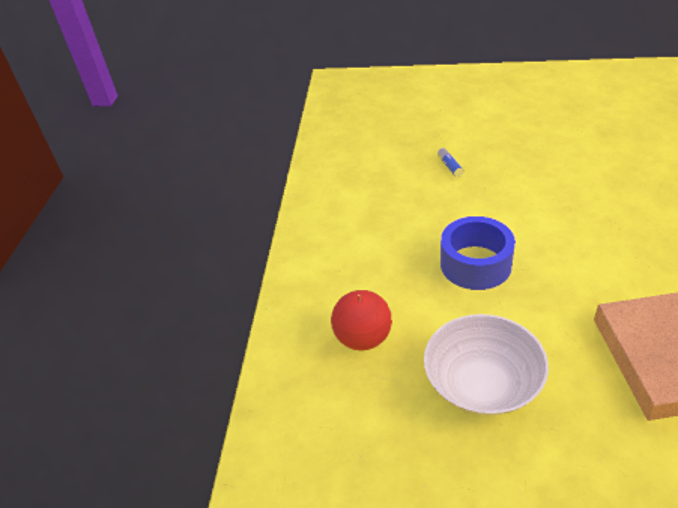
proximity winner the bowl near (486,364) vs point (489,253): The bowl near (486,364).
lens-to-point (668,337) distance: 0.725m.
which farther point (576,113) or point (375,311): Point (576,113).
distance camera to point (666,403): 0.662m.
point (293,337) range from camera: 0.824m.
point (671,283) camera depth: 0.827m.
